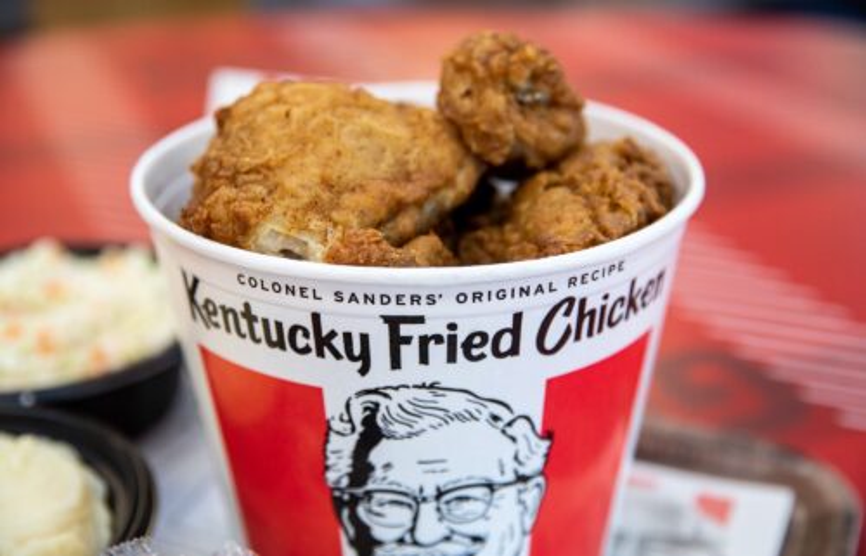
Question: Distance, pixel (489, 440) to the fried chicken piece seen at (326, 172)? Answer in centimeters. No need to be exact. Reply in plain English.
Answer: Approximately 10 cm.

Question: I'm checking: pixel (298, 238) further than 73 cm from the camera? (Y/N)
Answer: N

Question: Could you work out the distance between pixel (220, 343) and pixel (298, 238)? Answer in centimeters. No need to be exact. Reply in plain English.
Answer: I get 6 cm.

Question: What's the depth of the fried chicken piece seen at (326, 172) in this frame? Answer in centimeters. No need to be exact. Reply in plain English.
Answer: The camera is 48 cm from the fried chicken piece seen at (326, 172).

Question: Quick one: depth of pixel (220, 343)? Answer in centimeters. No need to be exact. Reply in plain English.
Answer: 50 cm or so.

